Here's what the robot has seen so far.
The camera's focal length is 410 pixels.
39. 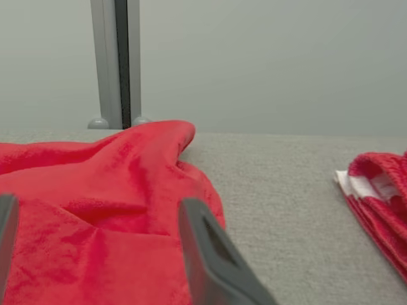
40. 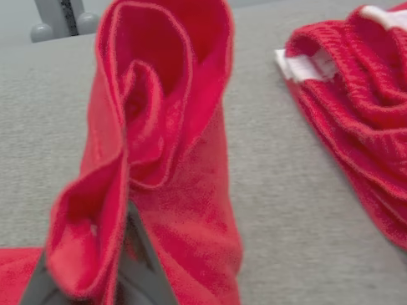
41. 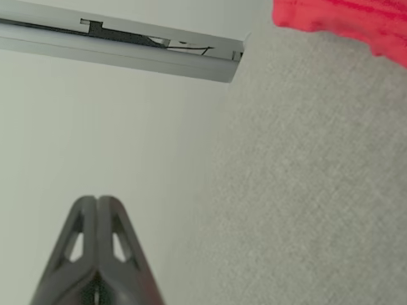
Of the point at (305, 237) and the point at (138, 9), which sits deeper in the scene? The point at (138, 9), it's more distant.
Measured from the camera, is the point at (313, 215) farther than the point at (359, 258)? yes
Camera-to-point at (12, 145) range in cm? 69.9 centimeters from the camera.
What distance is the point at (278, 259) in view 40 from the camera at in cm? Estimated at 17.9 centimeters.
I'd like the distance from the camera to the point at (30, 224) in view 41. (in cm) The camera is 80.3 centimeters from the point at (30, 224) in view 41.
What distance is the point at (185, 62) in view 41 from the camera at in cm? Around 69.3 centimeters.
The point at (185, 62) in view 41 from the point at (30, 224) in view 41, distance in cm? Close to 45.6 centimeters.
